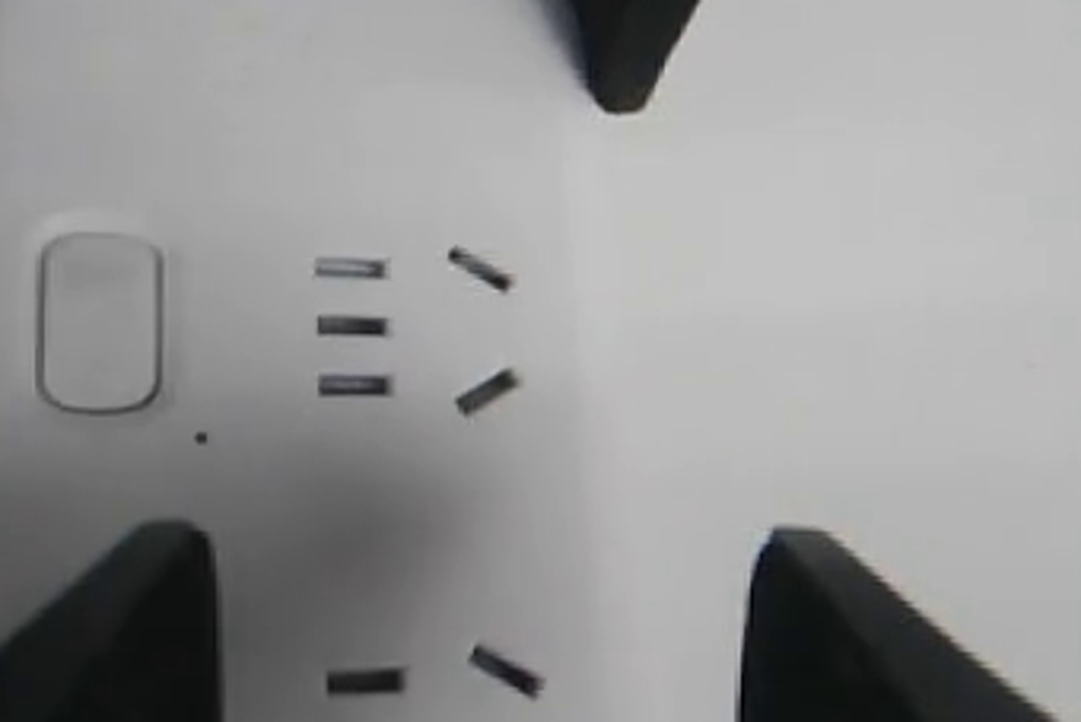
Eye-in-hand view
Compute the real length of the switch. Give it in centimeters. 1.8 cm
